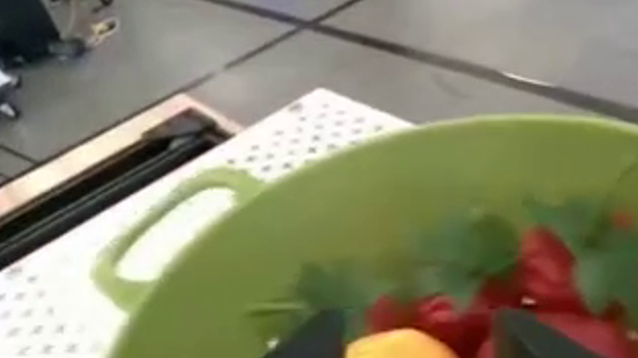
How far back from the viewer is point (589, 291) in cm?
15.3

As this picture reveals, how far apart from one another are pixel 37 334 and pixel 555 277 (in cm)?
21.8

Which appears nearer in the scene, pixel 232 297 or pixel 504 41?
pixel 232 297

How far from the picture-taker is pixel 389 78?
2617 mm

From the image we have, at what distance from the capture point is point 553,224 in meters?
0.17

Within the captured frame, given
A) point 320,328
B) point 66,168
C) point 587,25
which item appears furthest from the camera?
point 587,25

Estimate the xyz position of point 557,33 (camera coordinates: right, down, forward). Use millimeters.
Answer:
(926, -560, 2554)

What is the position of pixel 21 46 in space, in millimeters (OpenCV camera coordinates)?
(-1618, -719, 3771)

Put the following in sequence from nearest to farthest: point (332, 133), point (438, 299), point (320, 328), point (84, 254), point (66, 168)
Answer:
point (320, 328) → point (438, 299) → point (84, 254) → point (332, 133) → point (66, 168)

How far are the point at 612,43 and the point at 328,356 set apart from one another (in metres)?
2.58

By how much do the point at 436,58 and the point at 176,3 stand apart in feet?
6.80

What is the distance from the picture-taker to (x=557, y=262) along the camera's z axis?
0.525 ft

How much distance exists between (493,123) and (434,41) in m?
2.70

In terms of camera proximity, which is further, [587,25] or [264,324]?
[587,25]

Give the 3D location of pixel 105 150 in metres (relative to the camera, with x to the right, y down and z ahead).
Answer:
(-0.229, -0.029, 0.732)

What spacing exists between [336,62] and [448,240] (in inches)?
107.69

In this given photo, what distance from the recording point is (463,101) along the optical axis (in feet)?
7.62

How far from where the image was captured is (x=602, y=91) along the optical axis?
2144mm

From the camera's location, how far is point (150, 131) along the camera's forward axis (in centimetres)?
69.7

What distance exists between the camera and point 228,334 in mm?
174

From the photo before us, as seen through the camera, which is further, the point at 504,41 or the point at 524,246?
the point at 504,41

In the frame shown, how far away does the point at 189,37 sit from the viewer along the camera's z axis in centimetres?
357.9

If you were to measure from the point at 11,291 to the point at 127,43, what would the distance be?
365.1 cm
